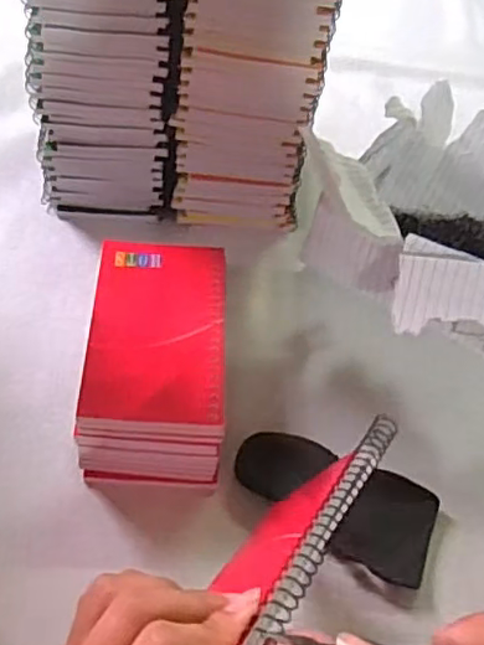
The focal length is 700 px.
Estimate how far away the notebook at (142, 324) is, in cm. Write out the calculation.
Edges: (149, 243), (149, 424)
Actual size ≈ 11.0 cm
Size in the image = 424 - 243 = 181 px
Depth = focal length * actual size / size in the image = 700 * 11.0 / 181 = 42.5 cm
